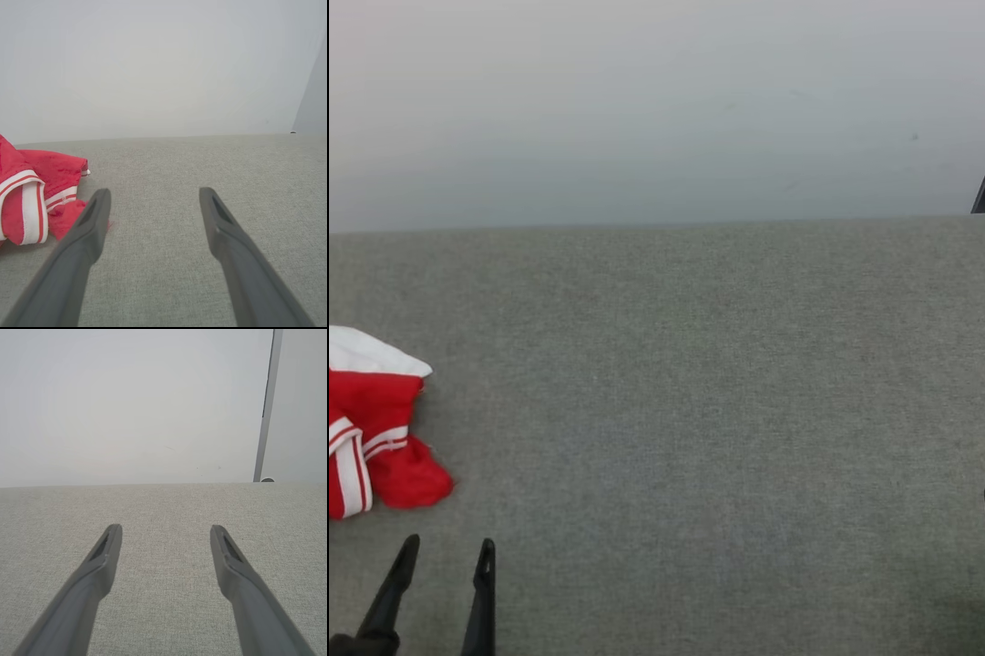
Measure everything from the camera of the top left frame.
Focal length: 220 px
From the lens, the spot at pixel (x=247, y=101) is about 69.2 centimetres away.
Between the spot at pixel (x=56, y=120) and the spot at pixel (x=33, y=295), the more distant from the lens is the spot at pixel (x=56, y=120).
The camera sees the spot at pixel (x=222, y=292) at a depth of 19.6 centimetres.
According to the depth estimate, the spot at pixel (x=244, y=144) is 39.8 centimetres from the camera.
